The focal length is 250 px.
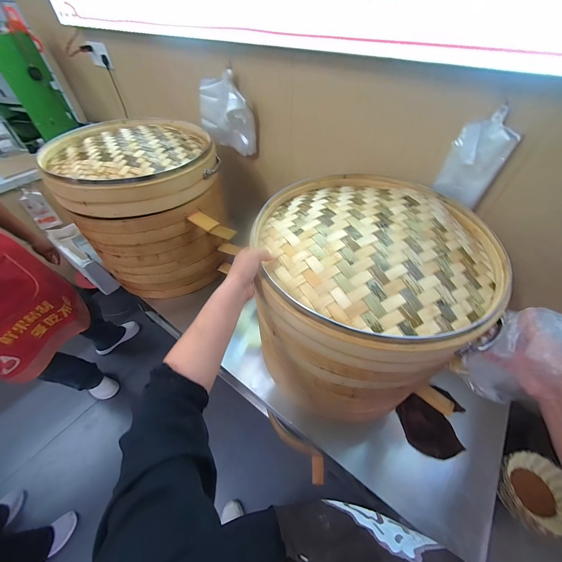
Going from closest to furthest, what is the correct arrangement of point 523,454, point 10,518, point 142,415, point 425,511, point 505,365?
point 142,415 < point 505,365 < point 425,511 < point 523,454 < point 10,518

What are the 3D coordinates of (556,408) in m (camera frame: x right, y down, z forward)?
(0.366, 0.170, 0.337)

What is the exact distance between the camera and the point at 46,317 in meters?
1.007

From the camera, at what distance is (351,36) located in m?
0.546

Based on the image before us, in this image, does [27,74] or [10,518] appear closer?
[10,518]

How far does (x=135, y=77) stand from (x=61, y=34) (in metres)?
0.856

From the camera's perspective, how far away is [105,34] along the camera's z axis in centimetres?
112.2

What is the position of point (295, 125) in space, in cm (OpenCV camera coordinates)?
(4.6, -50.4, 82.3)

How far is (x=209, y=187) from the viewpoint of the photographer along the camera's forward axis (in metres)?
0.831

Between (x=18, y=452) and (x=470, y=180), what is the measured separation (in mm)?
2195

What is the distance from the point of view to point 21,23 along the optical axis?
1368 mm

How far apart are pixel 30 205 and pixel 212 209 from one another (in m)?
1.396

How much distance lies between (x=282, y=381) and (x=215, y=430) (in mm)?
749

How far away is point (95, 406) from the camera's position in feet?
4.755

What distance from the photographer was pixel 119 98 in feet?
4.396

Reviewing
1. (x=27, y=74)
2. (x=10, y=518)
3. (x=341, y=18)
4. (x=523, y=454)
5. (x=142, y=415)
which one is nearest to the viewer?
(x=142, y=415)

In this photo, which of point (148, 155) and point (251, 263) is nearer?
point (251, 263)

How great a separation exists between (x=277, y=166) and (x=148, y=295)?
2.283ft

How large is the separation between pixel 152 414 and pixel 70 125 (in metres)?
2.112

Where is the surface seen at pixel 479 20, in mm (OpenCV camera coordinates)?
(330, -434, 422)

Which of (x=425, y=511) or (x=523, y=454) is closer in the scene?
(x=425, y=511)

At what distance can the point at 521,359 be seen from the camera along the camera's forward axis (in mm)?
372

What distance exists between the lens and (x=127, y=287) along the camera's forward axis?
0.997m
